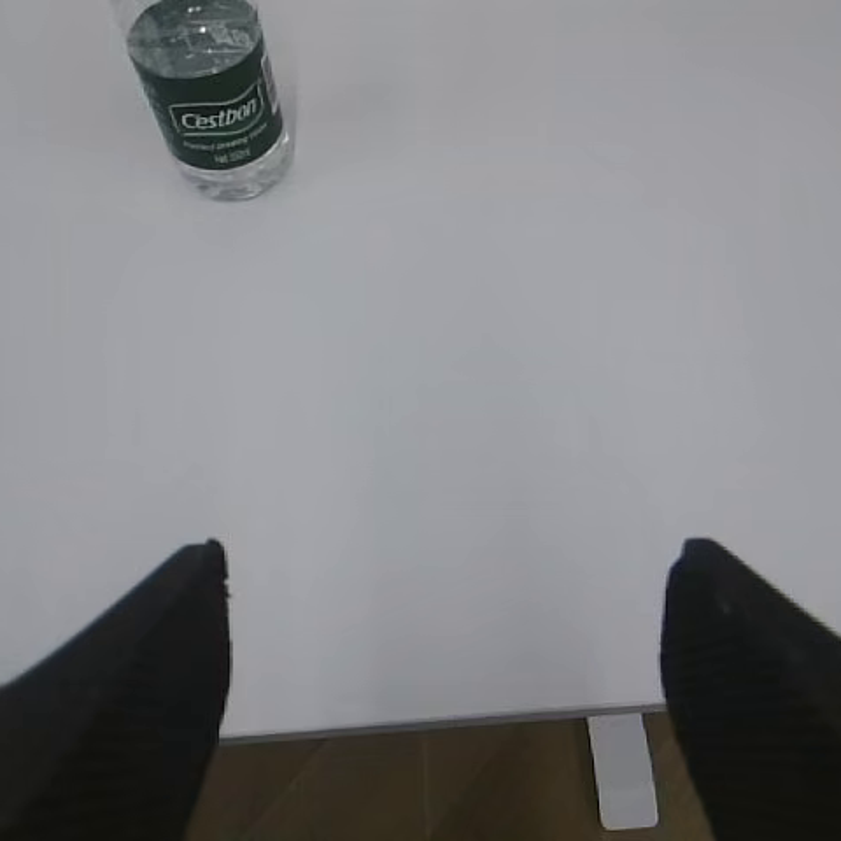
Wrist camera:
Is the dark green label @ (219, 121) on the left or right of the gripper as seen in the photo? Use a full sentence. Relative to the end effector, the dark green label @ (219, 121) falls on the left.
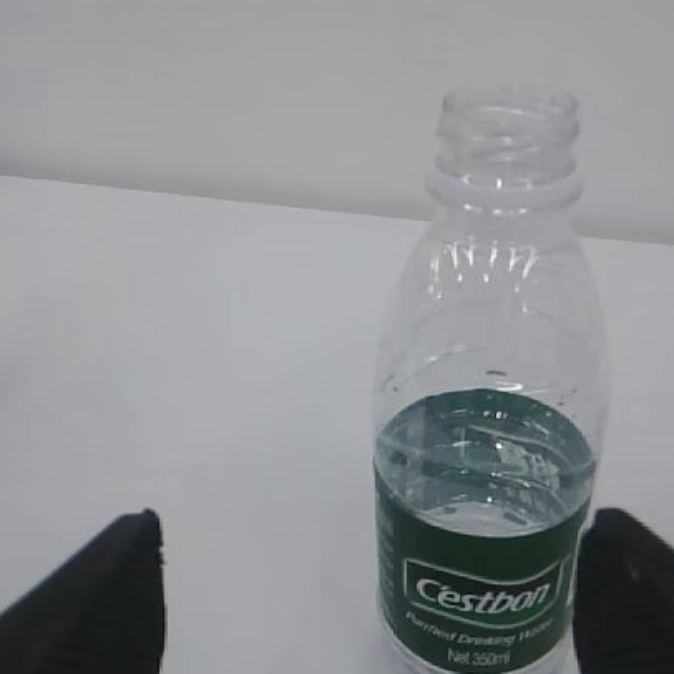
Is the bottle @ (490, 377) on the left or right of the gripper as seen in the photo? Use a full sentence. Relative to the end effector, the bottle @ (490, 377) falls on the right.
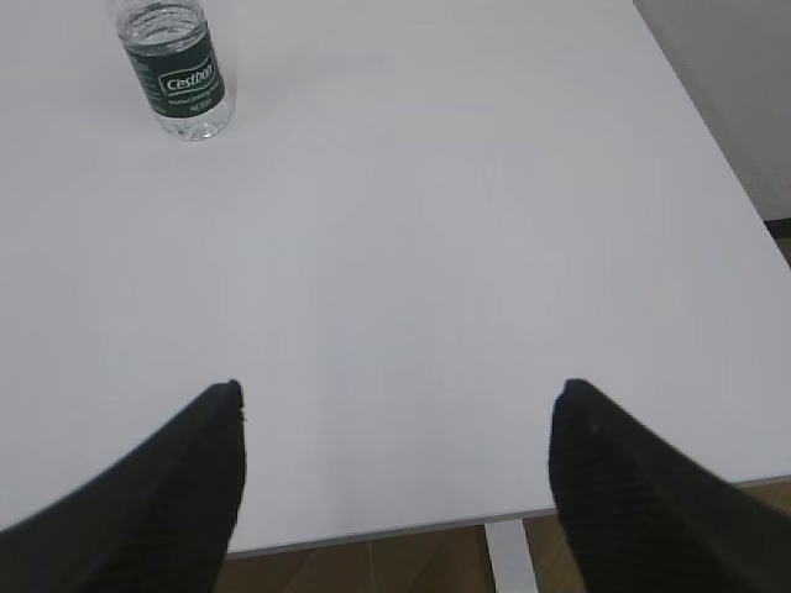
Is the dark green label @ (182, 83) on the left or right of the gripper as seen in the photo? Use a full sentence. Relative to the end effector, the dark green label @ (182, 83) falls on the left.
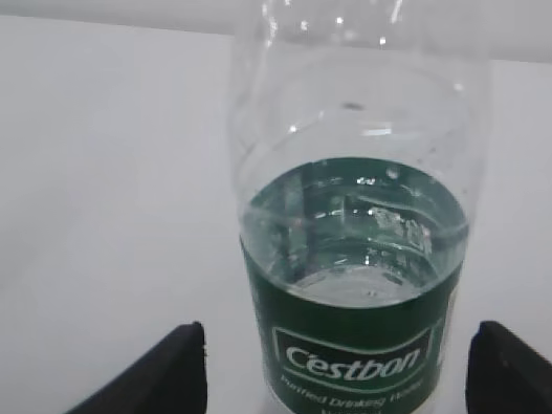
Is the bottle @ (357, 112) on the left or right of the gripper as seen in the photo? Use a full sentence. Relative to the end effector, the bottle @ (357, 112) falls on the right.
